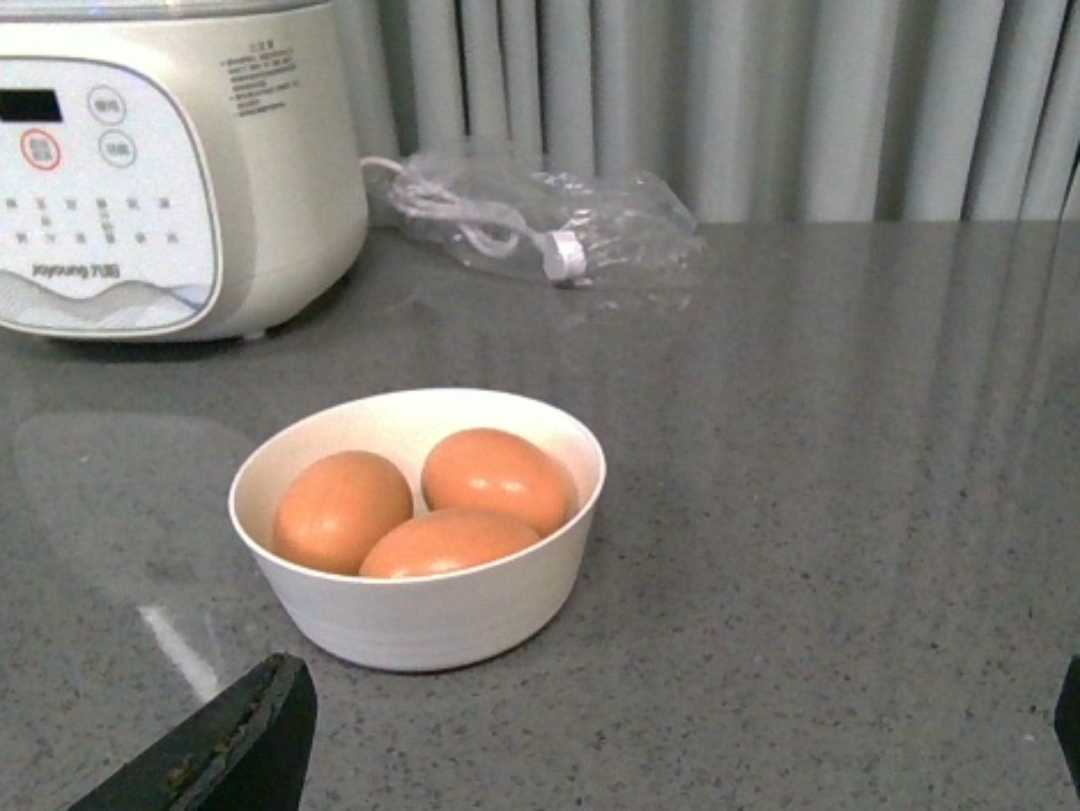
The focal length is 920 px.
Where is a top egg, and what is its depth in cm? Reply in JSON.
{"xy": [479, 469], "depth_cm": 30.2}
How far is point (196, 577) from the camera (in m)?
0.319
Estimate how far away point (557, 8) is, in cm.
62.5
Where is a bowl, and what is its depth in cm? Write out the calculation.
Pixel: (437, 623)
Edges: (235, 530), (589, 530)
Apparent size = 589 - 235 = 354 px
True size: about 10.3 cm
Depth = focal length * true size / apparent size = 920 * 10.3 / 354 = 26.8 cm
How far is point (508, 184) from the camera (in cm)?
62.6
